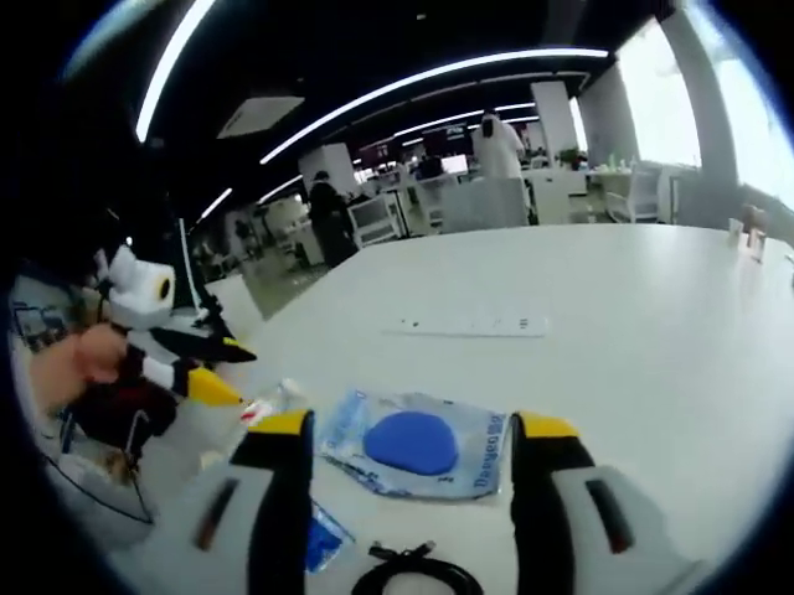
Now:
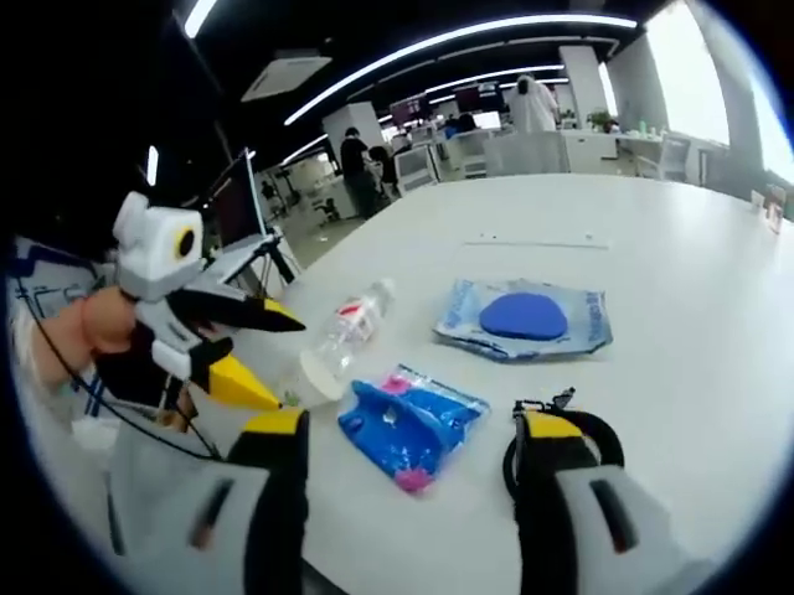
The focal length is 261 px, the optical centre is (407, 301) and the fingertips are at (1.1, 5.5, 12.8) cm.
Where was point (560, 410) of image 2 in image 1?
[416, 559]
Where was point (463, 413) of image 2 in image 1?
[330, 539]
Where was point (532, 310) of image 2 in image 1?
[420, 437]
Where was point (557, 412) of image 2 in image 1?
[414, 561]
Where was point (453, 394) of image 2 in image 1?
[325, 518]
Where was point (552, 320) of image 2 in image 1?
[439, 452]
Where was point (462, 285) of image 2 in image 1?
[354, 397]
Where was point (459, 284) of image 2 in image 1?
[352, 395]
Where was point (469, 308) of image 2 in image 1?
[357, 425]
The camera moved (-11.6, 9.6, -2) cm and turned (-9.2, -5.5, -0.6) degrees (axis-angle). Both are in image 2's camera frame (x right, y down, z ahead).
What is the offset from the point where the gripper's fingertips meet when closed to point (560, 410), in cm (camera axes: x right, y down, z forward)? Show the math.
In image 1: (416, 559)
Lens distortion: too large to triangulate
Estimated depth ≈ 18.9 cm
Right of the camera ≈ 13.6 cm
Down from the camera ≈ 9.8 cm
From the fingertips = (right, down, depth) − fingertips = (13.6, 9.8, 18.9) − (1.1, 5.5, 12.8) = (12.5, 4.3, 6.1) cm
Between the fingers? no
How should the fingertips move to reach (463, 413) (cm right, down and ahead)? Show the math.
In image 1: (330, 539)
Lens distortion: too large to triangulate
Estimated depth ≈ 22.7 cm
Right of the camera ≈ 5.3 cm
Down from the camera ≈ 10.6 cm
From the fingertips = (right, down, depth) − fingertips = (5.3, 10.6, 22.7) − (1.1, 5.5, 12.8) = (4.2, 5.1, 9.9) cm
Between the fingers? no
